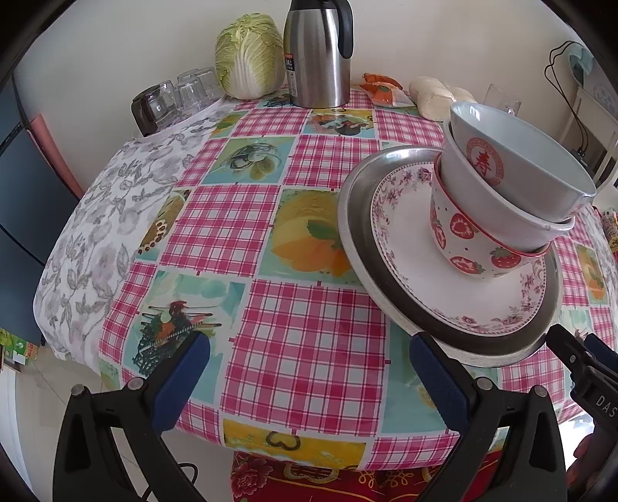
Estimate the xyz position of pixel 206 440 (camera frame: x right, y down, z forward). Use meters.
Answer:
(-0.087, 0.149, 0.147)

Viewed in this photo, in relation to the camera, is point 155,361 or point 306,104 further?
point 306,104

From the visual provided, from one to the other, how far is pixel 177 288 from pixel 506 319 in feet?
0.984

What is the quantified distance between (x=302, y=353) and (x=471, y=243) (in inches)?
5.80

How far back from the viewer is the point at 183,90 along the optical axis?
0.358 m

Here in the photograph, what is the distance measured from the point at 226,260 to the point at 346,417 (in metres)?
0.181

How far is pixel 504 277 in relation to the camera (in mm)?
157

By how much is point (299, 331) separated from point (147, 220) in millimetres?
259

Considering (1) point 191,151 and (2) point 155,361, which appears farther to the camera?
(1) point 191,151

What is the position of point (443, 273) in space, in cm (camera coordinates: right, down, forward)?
(10.9, 0.7, 16.8)

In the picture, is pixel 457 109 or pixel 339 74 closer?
pixel 457 109

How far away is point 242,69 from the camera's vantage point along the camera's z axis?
339 mm

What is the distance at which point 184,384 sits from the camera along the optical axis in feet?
0.247

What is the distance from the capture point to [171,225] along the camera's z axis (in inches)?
10.22

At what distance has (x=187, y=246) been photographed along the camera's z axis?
0.241 m

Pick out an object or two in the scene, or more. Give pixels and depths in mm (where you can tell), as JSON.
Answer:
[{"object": "steel plate", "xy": [357, 247], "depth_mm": 158}, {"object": "plain white bowl", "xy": [502, 216], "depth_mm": 93}, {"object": "red-printed bowl", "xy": [518, 158]}, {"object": "floral plate", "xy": [410, 263], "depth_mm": 173}, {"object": "cabbage", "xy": [249, 62]}, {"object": "strawberry bowl", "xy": [460, 239], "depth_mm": 134}]

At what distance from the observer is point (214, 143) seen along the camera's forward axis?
0.343m

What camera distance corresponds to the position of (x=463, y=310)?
0.150 meters
